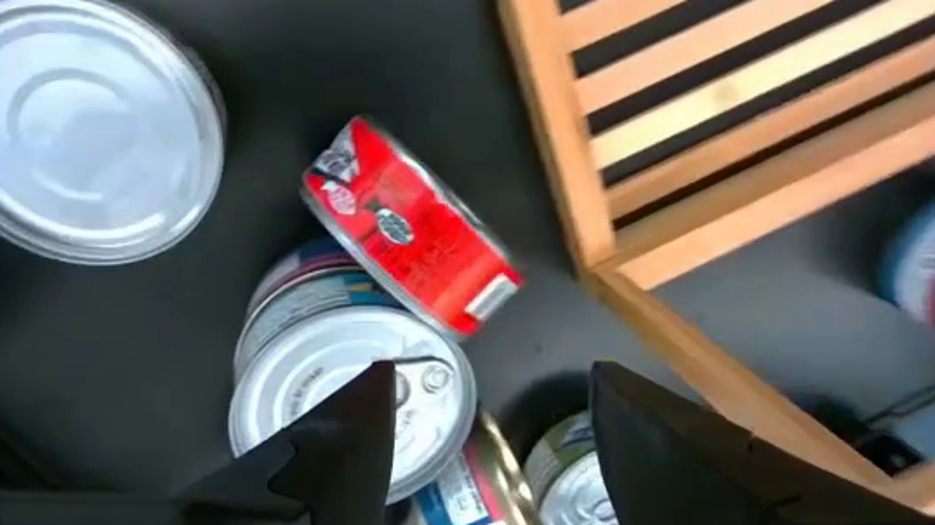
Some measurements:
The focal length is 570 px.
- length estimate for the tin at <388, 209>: 7.4 centimeters
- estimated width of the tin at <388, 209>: 3.4 centimeters
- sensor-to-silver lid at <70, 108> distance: 17.3 centimeters
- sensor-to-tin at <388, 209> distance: 16.5 centimeters
